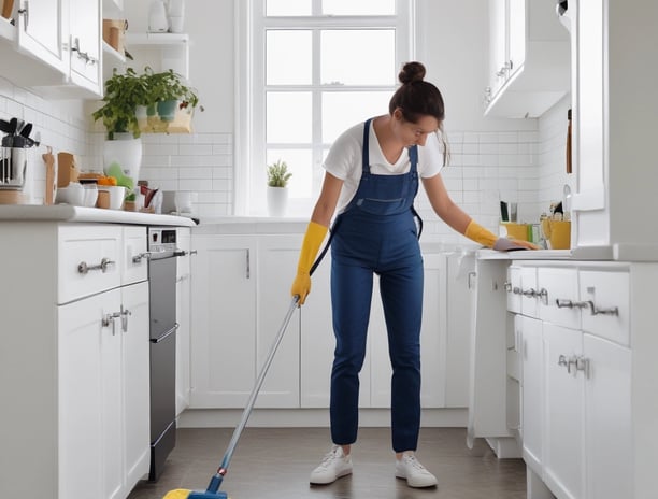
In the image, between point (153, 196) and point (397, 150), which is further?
point (153, 196)

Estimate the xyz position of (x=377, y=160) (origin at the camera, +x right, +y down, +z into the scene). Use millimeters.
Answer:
(177, -321, 2859)

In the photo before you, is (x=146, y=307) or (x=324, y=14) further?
(x=324, y=14)

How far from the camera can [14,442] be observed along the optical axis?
6.04 feet

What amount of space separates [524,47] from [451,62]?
3.57 feet

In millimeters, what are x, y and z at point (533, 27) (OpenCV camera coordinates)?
(799, -866, 3082)

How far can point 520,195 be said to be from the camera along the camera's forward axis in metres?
4.21

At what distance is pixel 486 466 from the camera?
3148 mm

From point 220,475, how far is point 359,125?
4.71 ft

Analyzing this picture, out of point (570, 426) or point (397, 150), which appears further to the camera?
point (397, 150)

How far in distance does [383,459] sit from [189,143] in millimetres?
1987

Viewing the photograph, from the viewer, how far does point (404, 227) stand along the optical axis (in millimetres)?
2906

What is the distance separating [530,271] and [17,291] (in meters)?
1.61

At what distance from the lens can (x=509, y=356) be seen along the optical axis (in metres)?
3.19

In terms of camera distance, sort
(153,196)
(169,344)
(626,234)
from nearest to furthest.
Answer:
(626,234) < (169,344) < (153,196)

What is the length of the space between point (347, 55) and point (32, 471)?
3145mm

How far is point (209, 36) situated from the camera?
422cm

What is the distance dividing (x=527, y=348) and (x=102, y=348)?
1408 millimetres

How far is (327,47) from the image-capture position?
4.43m

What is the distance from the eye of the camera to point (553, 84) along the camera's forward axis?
11.3ft

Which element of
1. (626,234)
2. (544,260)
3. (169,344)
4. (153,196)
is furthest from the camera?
(153,196)

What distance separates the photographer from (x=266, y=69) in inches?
173

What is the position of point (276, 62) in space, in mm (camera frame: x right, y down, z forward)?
(-292, -1044, 4422)
